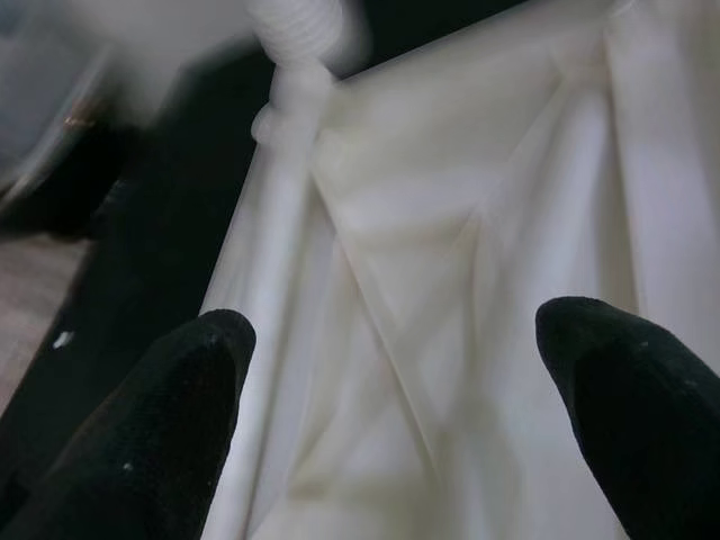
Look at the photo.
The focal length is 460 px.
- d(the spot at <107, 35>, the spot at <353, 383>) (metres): 0.88
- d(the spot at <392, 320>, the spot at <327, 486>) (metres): 0.09
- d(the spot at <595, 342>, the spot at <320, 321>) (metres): 0.21
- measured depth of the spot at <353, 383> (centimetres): 25
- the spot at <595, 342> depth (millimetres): 79
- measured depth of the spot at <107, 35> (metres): 0.82
